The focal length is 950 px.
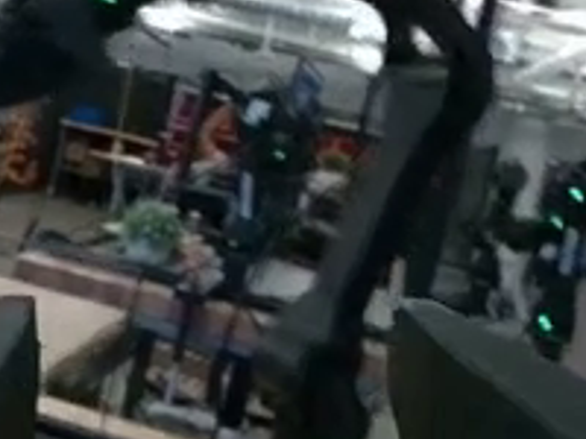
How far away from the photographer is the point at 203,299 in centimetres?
176.5

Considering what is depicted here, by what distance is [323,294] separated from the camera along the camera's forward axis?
74.3 centimetres

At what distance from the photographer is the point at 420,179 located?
730mm

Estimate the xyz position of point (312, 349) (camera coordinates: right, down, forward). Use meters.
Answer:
(0.011, 0.098, 0.733)

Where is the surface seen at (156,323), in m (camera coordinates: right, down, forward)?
(-0.256, 0.192, 1.755)

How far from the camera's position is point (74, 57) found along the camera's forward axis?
0.64 m

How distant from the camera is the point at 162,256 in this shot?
1978 mm

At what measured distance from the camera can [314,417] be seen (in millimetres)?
753

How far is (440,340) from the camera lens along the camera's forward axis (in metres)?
0.10

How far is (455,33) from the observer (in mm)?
710

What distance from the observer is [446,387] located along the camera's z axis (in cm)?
9.4
